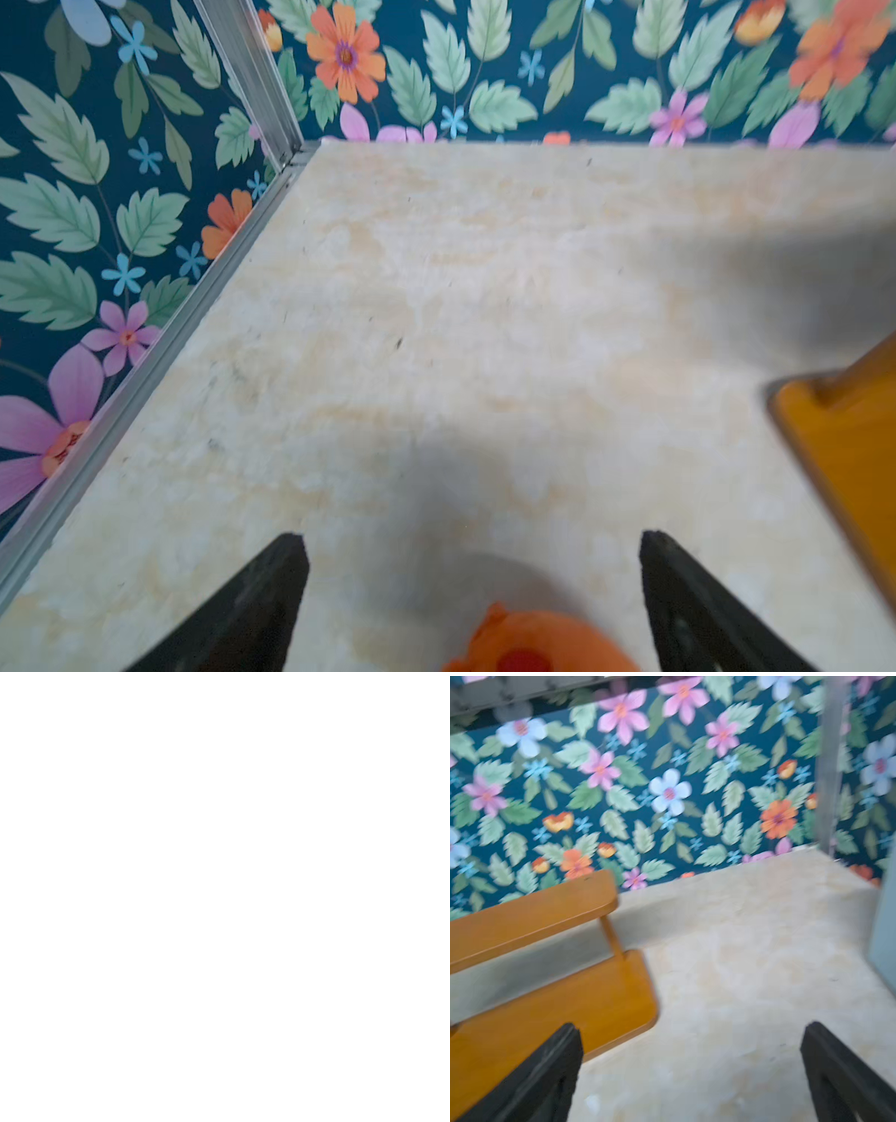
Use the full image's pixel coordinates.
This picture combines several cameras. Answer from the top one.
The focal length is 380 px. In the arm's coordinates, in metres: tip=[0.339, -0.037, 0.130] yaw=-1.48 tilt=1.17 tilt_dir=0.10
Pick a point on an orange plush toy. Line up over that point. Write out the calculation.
Orange plush toy: at (540, 640)
Going straight down, the gripper lands at: (483, 610)
Offset right in the image ≈ 0.022 m
Offset up in the image ≈ -0.012 m
Image right, in the arm's axes = (cos(yaw), sin(yaw)) = (cos(-1.48), sin(-1.48)) = (0.091, -0.996)
Image up, in the arm's axes = (-sin(yaw), cos(yaw)) = (0.996, 0.091)
Move = offset right × image right + offset up × image up = 0.022 × (0.091, -0.996) + (-0.012) × (0.996, 0.091) = (-0.010, -0.023) m
New position = tip + move = (0.339, -0.037) + (-0.010, -0.023) = (0.329, -0.060) m
Distance to move = √((-0.010)² + (-0.023)²) = 0.025 m
Lined up to begin with (within 0.02 m)? 0.025 ≥ 0.02, so no
